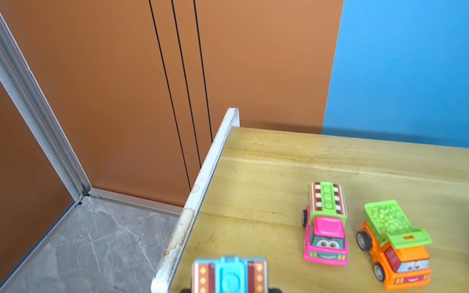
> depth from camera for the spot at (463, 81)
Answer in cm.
I'd say 35.3 cm.
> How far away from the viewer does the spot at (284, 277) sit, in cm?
Estimated at 19.0 cm.
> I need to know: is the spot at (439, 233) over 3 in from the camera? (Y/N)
Y
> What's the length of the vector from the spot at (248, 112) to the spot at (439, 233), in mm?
I'd say 319 mm.
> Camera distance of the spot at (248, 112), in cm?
Maybe 47.4 cm.
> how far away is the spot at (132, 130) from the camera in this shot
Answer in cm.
The camera is 58.1 cm from the spot at (132, 130).
